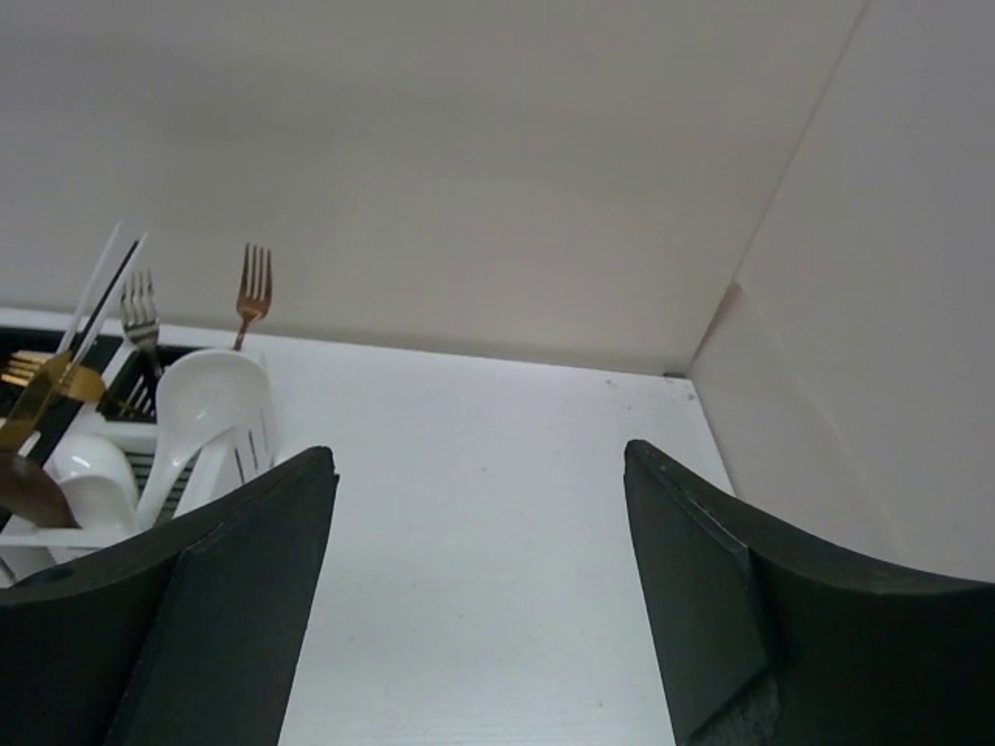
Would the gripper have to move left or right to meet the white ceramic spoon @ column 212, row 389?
Left, no doubt.

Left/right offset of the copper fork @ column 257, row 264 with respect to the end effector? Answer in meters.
Roughly 0.182 m left.

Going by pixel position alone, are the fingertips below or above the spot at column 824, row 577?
In the picture, the fingertips are above the spot at column 824, row 577.

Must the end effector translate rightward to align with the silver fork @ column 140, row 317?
No.

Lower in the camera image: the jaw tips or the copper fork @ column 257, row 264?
The jaw tips are lower in the camera image.

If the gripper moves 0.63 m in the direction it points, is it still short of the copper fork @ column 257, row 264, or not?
No.

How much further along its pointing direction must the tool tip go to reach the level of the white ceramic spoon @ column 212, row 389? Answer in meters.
Still 0.165 m.

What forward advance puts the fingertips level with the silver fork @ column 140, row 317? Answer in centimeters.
25.5 cm.

